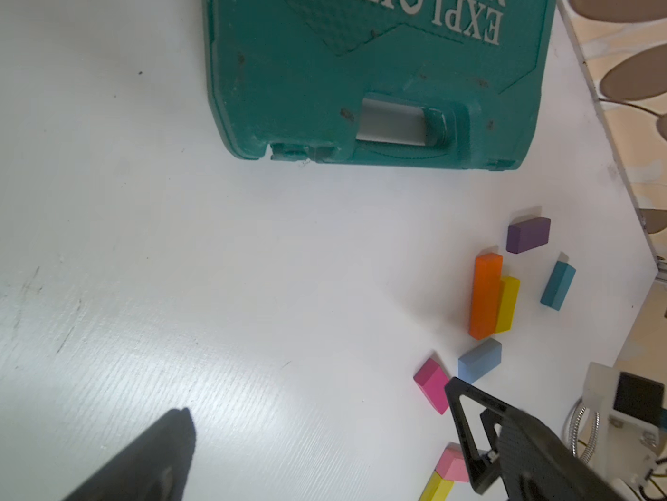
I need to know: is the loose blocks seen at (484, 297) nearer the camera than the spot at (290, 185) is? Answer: no
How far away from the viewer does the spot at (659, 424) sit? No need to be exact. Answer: Roughly 24 centimeters.
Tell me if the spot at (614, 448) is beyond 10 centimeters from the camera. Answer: yes
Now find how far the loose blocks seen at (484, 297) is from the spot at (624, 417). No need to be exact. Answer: My estimate is 14 centimeters.
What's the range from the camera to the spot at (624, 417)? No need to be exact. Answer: It's about 25 centimeters away.
